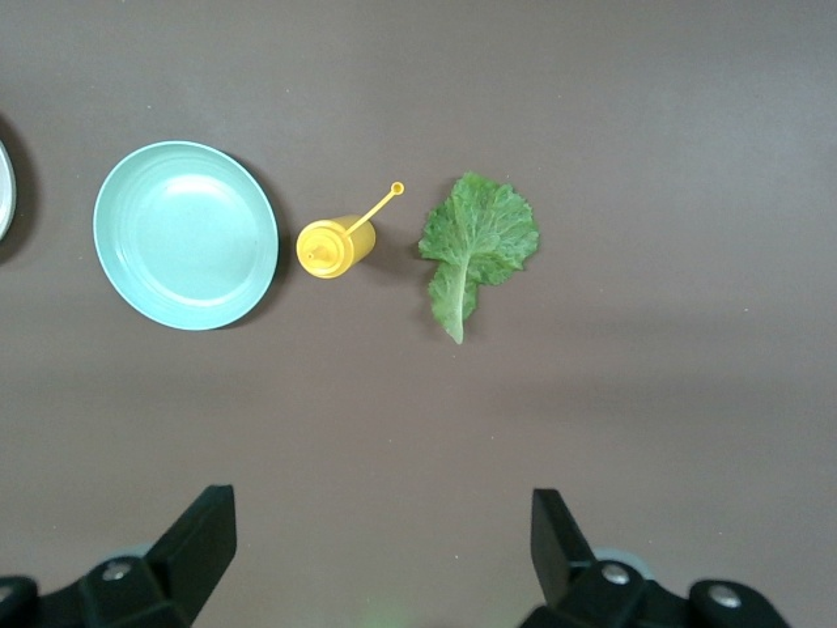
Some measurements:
Which direction should the green lettuce leaf be nudged, right or left, to bring it sideways toward the yellow squeeze bottle at (332, 245) in the picture?
=> left
If you're looking at the yellow squeeze bottle at (332, 245) in the image and want to look at the green lettuce leaf next, which way do you shift your gaze, right or left?
=> right
